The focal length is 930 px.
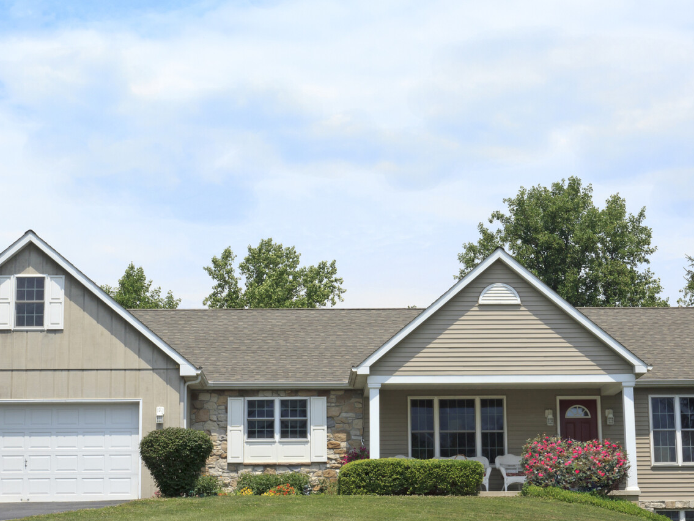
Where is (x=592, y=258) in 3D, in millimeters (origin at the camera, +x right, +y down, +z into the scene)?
(13255, -128, 50473)

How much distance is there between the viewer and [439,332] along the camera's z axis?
884 inches

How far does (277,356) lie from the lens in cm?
2515

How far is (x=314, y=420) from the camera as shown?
2371 centimetres

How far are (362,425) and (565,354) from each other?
213 inches

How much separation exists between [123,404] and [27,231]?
480cm

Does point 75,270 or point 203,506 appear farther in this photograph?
point 75,270

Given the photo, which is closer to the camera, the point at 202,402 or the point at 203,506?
the point at 203,506

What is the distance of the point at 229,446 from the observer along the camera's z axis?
76.9 ft

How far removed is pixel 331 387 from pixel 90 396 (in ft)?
19.5

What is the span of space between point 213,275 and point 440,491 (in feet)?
105

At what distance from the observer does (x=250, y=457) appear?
23373 mm

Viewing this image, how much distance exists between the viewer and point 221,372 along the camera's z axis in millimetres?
24034

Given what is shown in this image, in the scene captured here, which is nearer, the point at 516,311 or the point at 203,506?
the point at 203,506

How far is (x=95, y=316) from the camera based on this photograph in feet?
74.0

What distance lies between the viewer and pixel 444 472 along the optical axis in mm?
20584

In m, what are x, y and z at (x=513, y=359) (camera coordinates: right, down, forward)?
(4.00, 2.36, 22.34)

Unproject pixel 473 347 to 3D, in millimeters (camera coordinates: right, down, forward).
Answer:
(3037, 2086, 22381)

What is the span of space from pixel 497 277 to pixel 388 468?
17.9 feet

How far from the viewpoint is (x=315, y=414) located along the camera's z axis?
23.7 metres

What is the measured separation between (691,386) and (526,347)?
460cm
